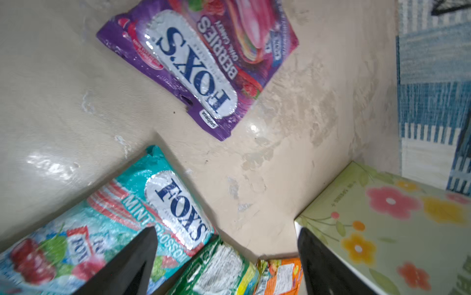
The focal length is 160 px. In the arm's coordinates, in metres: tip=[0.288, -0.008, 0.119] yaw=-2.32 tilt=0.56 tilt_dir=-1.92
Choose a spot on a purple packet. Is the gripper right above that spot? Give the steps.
Purple packet: pixel (204, 58)
Going straight down, the gripper lands at: (180, 176)
Error right in the picture: about 0.023 m
Error up in the picture: about 0.103 m
Picture right, in the arm's axes = (cos(yaw), sin(yaw)) = (cos(-2.32), sin(-2.32)) = (-0.681, -0.732)
Picture up, in the arm's axes = (-sin(yaw), cos(yaw)) = (0.732, -0.681)
Move = error right * picture right + error up * picture up = 0.023 * (-0.681, -0.732) + 0.103 * (0.732, -0.681) = (0.060, -0.087) m
New position = tip + move = (0.288, -0.008) + (0.060, -0.087) = (0.348, -0.095) m
Length of the move = sqrt(0.060^2 + (-0.087)^2) = 0.106 m
Lined up (within 0.02 m)? 0.106 >= 0.02, so no
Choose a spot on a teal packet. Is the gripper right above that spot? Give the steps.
Teal packet: pixel (107, 216)
Going straight down, the gripper lands at: (180, 176)
Error right in the picture: about -0.064 m
Error up in the picture: about -0.017 m
Picture right, in the arm's axes = (cos(yaw), sin(yaw)) = (cos(-2.32), sin(-2.32)) = (-0.681, -0.732)
Picture up, in the arm's axes = (-sin(yaw), cos(yaw)) = (0.732, -0.681)
Move = error right * picture right + error up * picture up = -0.064 * (-0.681, -0.732) + (-0.017) * (0.732, -0.681) = (0.031, 0.058) m
New position = tip + move = (0.288, -0.008) + (0.031, 0.058) = (0.319, 0.050) m
Length of the move = sqrt(0.031^2 + 0.058^2) = 0.066 m
Lined up (within 0.02 m)? 0.066 >= 0.02, so no
